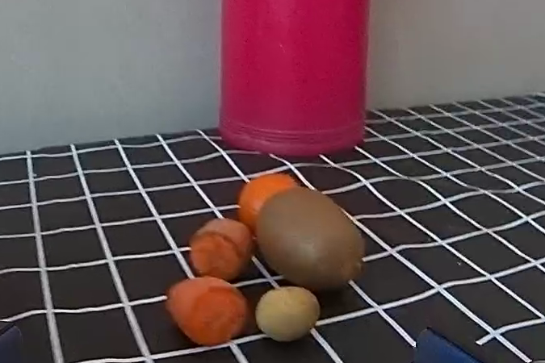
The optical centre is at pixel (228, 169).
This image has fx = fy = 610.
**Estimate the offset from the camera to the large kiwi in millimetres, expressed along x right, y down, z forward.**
[42, 28, 289]

